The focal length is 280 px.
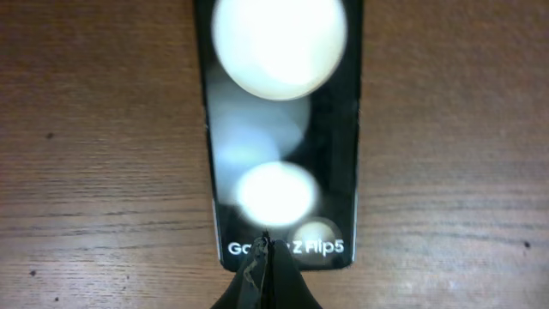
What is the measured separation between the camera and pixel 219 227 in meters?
0.14

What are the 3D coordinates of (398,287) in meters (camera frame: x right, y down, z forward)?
(0.069, 0.074, 0.155)

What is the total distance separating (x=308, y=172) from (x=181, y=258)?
86mm

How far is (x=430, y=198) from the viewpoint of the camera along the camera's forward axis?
142 mm

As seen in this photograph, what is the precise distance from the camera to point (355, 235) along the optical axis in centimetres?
14.7

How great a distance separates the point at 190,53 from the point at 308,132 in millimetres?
66

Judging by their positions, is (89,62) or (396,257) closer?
(89,62)

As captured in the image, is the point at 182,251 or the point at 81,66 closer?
the point at 81,66

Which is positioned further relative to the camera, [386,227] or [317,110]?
[386,227]

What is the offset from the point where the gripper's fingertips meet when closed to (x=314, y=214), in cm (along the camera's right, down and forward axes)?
(2.1, -0.4, 4.4)

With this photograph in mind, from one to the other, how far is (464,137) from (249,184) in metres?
0.11

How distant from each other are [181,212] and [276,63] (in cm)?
9.1

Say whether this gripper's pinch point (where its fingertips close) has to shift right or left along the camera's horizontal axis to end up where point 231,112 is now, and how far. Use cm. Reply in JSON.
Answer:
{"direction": "left", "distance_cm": 1.9}

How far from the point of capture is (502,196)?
0.14m

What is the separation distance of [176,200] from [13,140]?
0.09 metres

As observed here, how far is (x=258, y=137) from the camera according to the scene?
130 mm

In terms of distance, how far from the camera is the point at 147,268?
15.6 cm

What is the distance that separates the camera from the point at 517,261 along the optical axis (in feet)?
0.49

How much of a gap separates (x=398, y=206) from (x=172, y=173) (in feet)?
0.39

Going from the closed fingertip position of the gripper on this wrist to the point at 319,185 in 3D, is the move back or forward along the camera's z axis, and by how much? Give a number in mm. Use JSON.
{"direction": "forward", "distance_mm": 40}

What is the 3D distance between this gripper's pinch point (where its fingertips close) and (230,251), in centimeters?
5.6

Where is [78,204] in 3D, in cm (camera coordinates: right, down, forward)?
(-10.6, 2.7, 14.8)

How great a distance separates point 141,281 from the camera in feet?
0.52

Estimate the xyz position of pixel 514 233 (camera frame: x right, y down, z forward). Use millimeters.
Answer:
(127, 42, 146)

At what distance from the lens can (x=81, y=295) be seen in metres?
0.16
